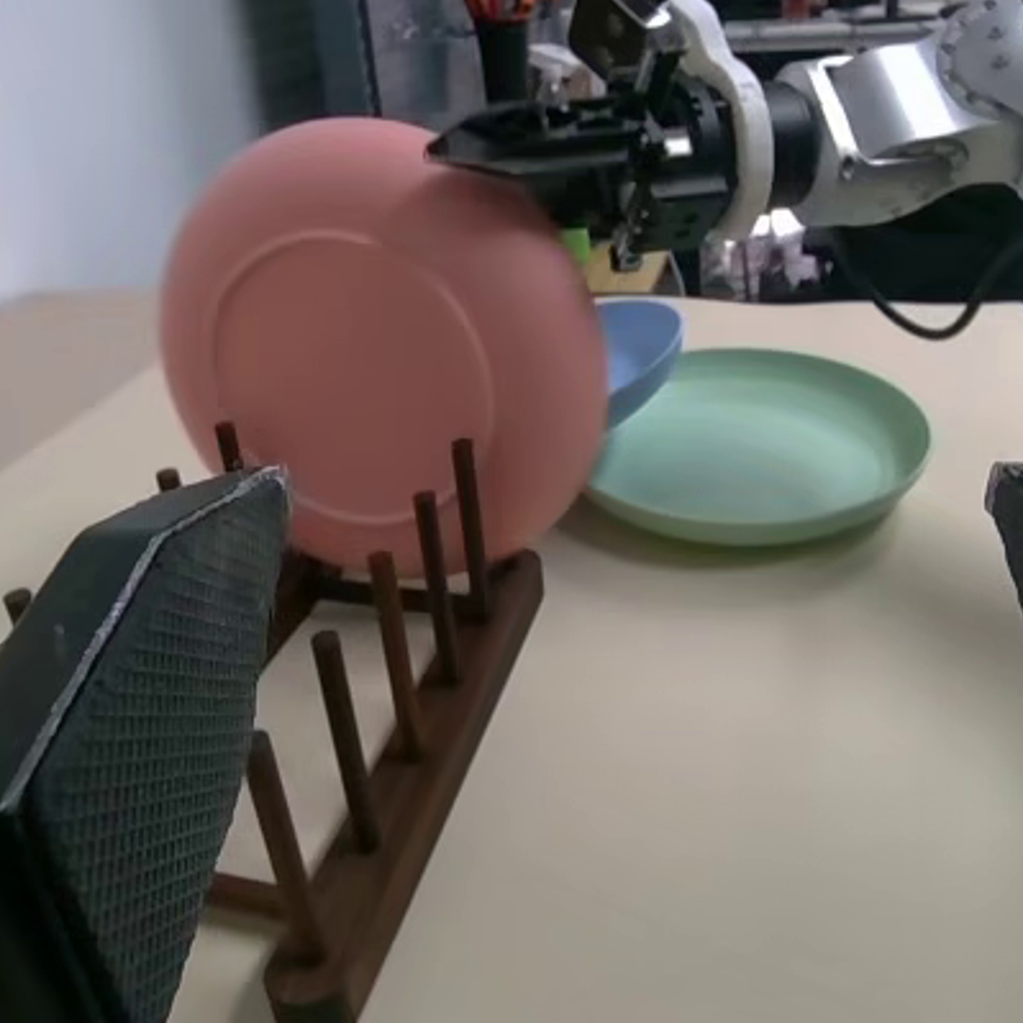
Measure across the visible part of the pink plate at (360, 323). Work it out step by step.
Real size: about 17.4 cm
Edge pixels: (213, 185), (560, 512)
Size in pixels = sqrt((560 - 213)^2 + (512 - 185)^2) = 477 px
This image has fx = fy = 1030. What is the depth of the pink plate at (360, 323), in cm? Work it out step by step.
Depth = focal length * real size / size in pixels = 1030 * 17.4 / 477 = 37.6 cm
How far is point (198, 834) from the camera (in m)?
0.077
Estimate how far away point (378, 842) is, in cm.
29.5
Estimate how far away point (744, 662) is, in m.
0.374
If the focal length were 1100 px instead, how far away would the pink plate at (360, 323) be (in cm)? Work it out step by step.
Depth = focal length * real size / size in pixels = 1100 * 17.4 / 477 = 40.1 cm
